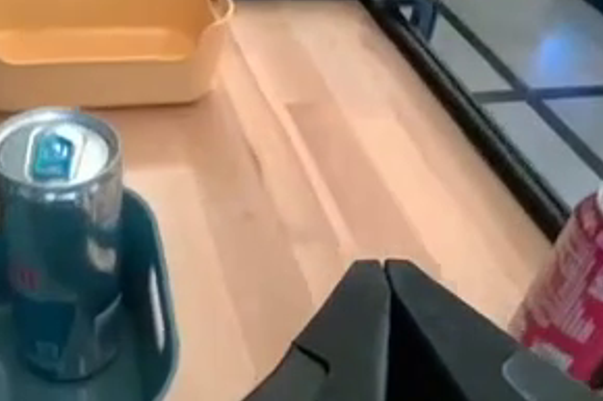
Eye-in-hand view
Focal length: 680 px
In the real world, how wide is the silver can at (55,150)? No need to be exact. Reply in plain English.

Measured across, the silver can at (55,150) comes to 2 in.

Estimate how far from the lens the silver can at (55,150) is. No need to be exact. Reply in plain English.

The silver can at (55,150) sits 11 in from the camera.

